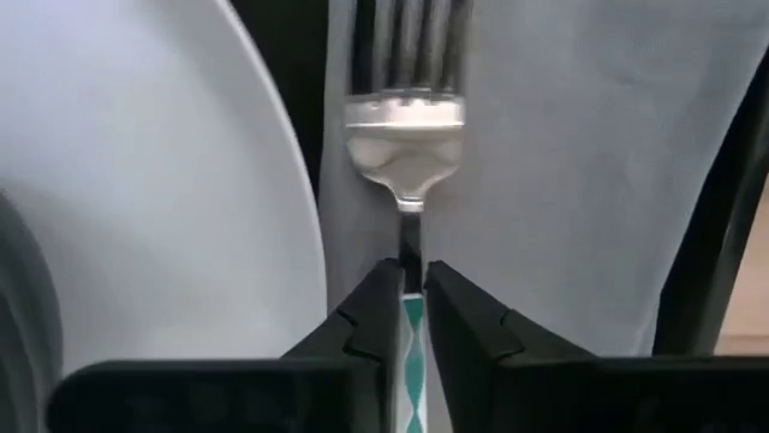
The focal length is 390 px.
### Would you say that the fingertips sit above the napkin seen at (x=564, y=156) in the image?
no

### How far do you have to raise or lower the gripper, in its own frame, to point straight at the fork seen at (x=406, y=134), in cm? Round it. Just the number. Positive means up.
4

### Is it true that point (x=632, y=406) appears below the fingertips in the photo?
yes

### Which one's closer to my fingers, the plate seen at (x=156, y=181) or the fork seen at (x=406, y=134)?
fork

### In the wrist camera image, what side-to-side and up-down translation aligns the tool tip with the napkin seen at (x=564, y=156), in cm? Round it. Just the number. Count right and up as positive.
(5, 3)

